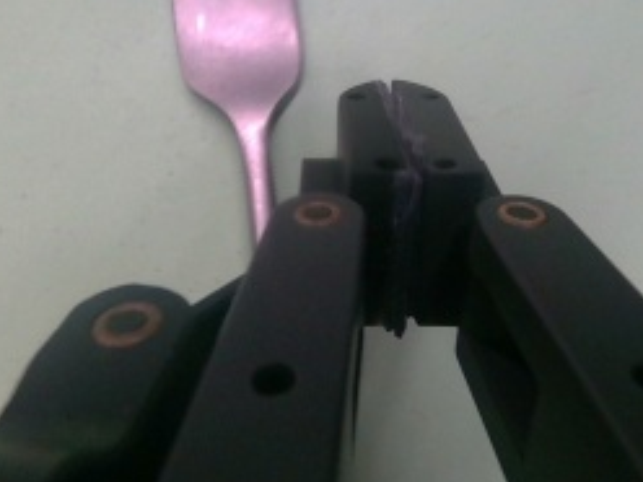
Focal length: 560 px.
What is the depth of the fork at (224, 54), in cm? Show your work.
Real span ≈ 2.4 cm
Opposite edges: (180, 59), (301, 46)
Span in pixels = √((301 − 180)² + (59 − 46)²) = 122 px
Depth = focal length × real span ÷ span in pixels = 560 × 2.4 ÷ 122 = 11.0 cm
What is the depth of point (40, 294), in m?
0.102
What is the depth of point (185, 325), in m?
0.064
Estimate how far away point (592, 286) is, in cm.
6.5
